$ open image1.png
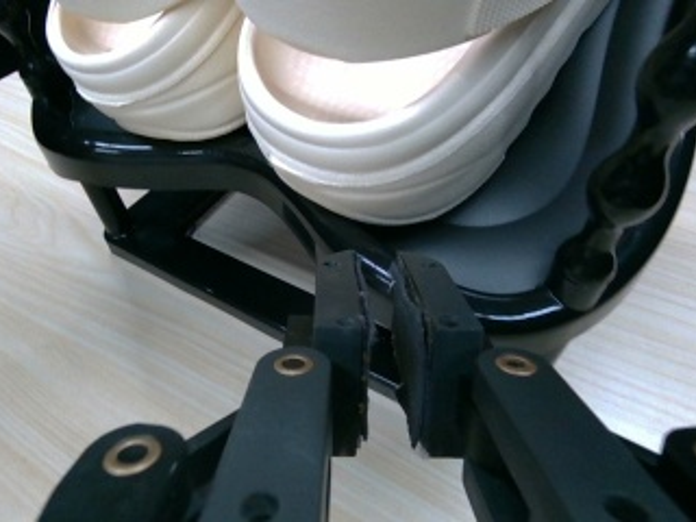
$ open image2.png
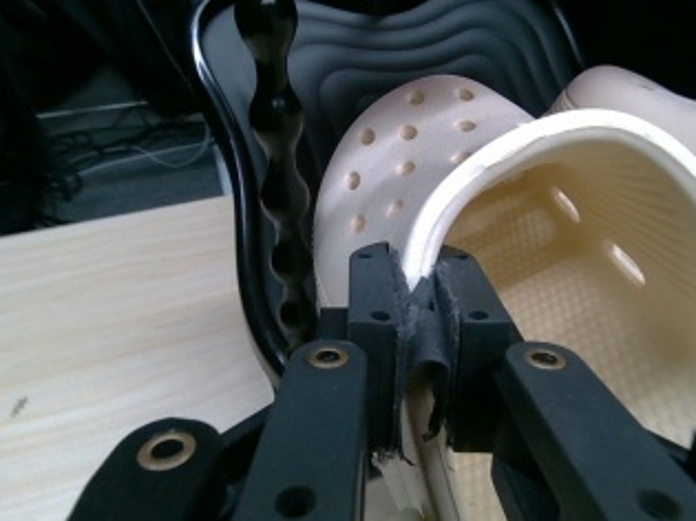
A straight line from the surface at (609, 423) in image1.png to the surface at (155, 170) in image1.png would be 24 cm long.
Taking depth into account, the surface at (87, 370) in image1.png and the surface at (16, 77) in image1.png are 39 cm apart.
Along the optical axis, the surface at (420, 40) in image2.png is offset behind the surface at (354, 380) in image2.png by 27 cm.
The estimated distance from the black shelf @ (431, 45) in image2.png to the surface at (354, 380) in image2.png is 33 cm.
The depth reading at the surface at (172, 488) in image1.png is 5 cm.
